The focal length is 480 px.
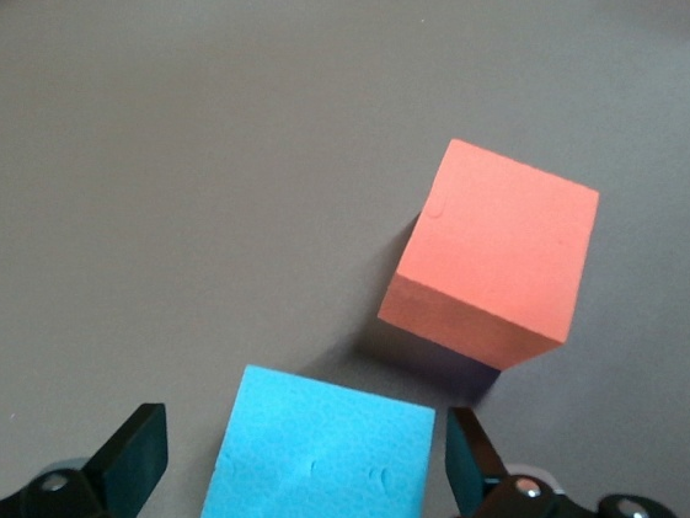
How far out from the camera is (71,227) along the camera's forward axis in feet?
0.75

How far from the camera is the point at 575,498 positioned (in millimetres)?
193

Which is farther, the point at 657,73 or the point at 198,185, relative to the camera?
the point at 657,73

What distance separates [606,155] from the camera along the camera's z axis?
257mm

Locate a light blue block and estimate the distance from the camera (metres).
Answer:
(322, 463), 0.137 metres

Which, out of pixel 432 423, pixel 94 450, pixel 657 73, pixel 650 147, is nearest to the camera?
pixel 432 423

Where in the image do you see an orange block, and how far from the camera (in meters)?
(493, 259), 0.165 meters

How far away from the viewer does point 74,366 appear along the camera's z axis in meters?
0.20

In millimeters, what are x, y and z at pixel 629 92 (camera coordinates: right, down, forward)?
(164, -96, 275)

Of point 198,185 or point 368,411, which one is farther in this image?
point 198,185

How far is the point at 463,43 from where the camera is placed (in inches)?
11.20

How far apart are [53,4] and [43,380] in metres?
0.23

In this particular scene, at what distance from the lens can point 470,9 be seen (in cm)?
29.6

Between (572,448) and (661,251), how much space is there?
0.11 m

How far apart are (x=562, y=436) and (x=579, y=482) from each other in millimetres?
18

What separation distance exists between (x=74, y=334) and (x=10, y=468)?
0.184 ft

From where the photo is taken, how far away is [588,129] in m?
0.26

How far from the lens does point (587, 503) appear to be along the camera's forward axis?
192 mm

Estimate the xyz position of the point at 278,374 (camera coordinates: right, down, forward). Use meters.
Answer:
(-0.020, 0.035, 0.147)
